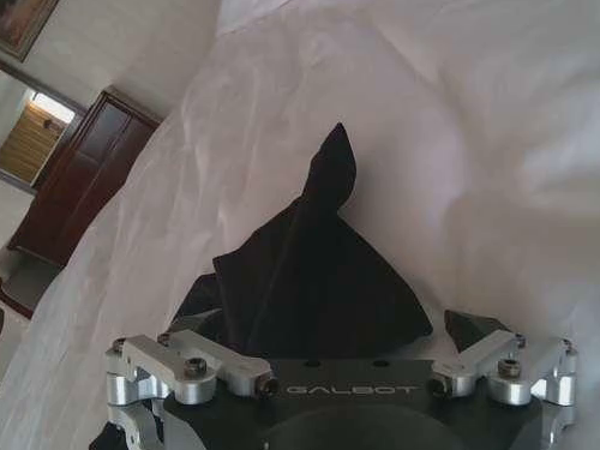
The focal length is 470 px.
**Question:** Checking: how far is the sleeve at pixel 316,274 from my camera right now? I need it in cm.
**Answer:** 25.4

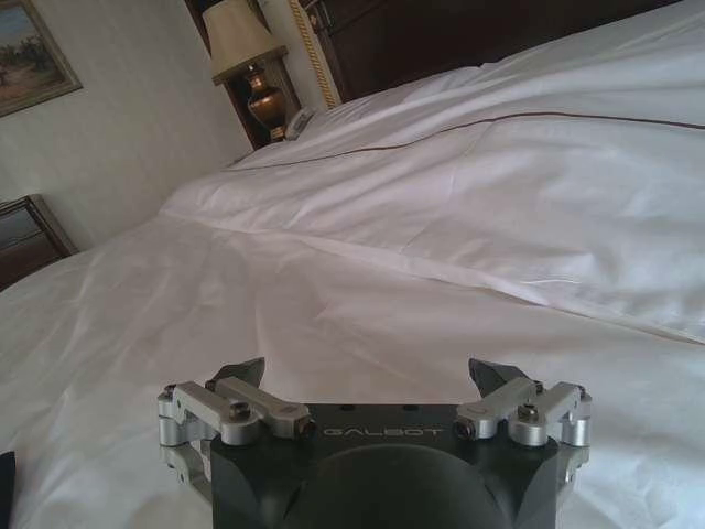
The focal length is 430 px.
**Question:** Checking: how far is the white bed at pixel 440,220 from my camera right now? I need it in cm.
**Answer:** 41.1

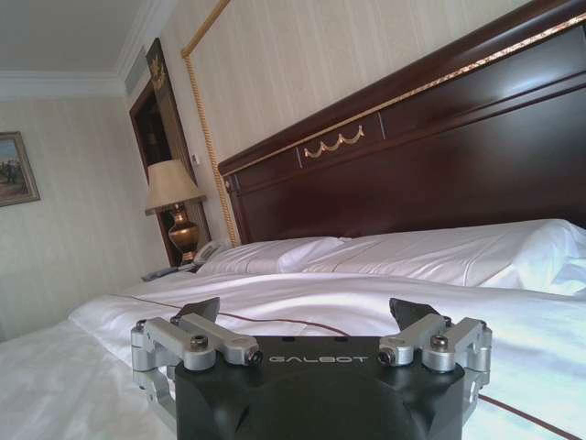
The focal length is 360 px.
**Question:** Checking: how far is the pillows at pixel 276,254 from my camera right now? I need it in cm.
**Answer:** 144.0

